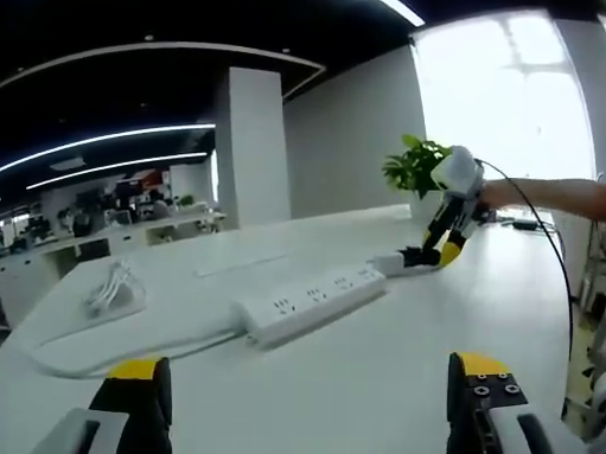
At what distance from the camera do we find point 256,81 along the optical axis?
2.94 m

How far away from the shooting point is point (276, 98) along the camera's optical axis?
3.12 m

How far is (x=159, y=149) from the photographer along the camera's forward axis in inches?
175.60

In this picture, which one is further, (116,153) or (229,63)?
(116,153)

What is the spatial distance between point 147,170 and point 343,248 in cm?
507.0

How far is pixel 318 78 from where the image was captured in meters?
3.26

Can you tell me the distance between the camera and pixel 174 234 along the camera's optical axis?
104.33 inches

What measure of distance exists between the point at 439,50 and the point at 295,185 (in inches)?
116.58

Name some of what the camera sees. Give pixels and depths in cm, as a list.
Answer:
- white desk [387, 394]: 14.9 cm
- charger [394, 263]: 39.3 cm
- white power strip [310, 300]: 28.0 cm
- potted plant [416, 162]: 92.7 cm

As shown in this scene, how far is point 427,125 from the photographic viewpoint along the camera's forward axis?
86.18 inches

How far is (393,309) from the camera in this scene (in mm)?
288

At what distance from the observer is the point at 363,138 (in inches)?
113.15

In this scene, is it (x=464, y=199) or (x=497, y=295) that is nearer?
(x=497, y=295)

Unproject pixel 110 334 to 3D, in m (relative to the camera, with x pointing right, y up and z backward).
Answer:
(-0.265, -0.143, -0.245)

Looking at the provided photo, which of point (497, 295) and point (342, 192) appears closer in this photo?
point (497, 295)

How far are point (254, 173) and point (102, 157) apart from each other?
3655 millimetres

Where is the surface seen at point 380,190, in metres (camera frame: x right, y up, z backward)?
(0.895, 0.434, -2.813)

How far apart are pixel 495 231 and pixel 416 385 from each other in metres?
0.76
